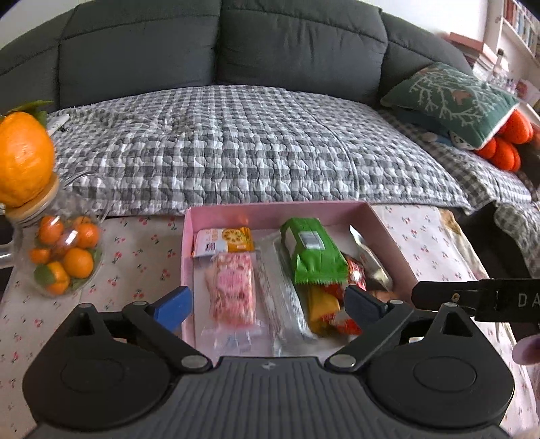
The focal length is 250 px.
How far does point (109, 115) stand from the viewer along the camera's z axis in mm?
456

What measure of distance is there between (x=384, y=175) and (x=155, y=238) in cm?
37.2

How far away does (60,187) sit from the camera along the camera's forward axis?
0.702 feet

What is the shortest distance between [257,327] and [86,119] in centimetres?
65.9

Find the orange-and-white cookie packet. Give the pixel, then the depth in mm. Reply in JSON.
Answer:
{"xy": [224, 241], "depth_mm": 291}

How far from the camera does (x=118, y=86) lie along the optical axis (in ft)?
1.884

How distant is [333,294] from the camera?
0.848ft

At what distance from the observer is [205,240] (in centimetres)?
29.7

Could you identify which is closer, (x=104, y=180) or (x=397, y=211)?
(x=104, y=180)

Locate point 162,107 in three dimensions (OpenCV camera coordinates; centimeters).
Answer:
(-24.6, -28.4, 50.0)

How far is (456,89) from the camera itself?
1.624 feet

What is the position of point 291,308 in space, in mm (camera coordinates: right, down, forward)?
(22, 73, 224)

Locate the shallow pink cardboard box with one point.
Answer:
(189, 236)

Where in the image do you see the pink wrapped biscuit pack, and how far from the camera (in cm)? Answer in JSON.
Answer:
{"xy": [233, 287], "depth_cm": 21.5}

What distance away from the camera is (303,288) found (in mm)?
266

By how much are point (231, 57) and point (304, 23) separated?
26.4 cm

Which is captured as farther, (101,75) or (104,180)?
(101,75)

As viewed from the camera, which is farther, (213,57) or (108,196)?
(213,57)

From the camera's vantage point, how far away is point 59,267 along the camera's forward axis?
222 millimetres

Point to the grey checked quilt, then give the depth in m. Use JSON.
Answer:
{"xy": [236, 152], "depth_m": 0.350}

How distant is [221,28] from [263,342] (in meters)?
0.835
